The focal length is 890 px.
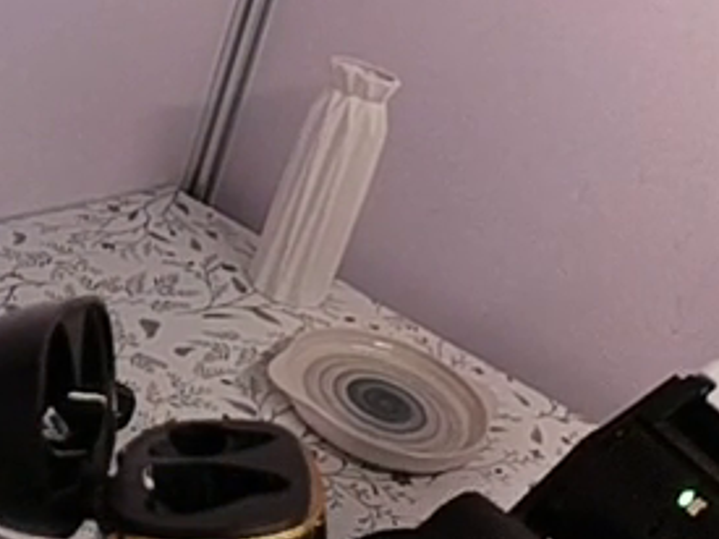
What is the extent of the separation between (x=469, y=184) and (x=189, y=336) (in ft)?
1.142

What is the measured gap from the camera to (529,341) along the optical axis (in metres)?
0.943

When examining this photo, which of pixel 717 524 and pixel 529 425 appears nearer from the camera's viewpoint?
pixel 717 524

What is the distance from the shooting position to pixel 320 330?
0.800 m

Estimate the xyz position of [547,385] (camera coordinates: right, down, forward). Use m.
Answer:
(0.202, 0.125, 0.942)

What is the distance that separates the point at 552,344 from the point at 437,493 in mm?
298

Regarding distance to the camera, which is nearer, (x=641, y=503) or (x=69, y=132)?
(x=641, y=503)

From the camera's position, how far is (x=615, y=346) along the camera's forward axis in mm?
900

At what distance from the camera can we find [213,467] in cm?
8.4

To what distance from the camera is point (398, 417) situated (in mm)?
744

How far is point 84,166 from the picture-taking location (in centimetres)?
88.9

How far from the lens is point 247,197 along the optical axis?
41.98 inches

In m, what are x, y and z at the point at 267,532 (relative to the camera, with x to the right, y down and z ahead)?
(-0.007, 0.023, 0.075)

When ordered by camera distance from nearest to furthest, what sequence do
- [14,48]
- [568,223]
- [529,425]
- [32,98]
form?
1. [14,48]
2. [32,98]
3. [529,425]
4. [568,223]

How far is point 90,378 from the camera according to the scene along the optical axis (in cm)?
9.4

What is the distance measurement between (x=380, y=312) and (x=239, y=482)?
862mm

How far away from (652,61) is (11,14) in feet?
1.965

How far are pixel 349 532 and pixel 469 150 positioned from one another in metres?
0.463

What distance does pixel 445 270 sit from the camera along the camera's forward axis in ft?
3.184

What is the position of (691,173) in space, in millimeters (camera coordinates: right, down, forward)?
(326, -86, 831)

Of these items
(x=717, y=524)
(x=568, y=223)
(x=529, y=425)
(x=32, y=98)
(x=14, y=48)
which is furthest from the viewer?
(x=568, y=223)

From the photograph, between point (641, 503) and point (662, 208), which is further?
point (662, 208)

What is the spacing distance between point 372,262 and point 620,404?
12.48 inches
